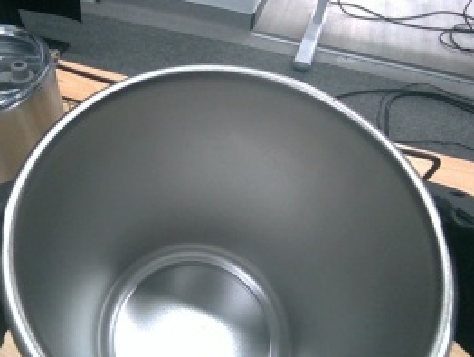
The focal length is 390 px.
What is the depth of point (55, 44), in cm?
166.8
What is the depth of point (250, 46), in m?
1.678
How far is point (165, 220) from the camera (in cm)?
11.0
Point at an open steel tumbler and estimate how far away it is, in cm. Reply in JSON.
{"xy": [225, 234], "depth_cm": 11.4}
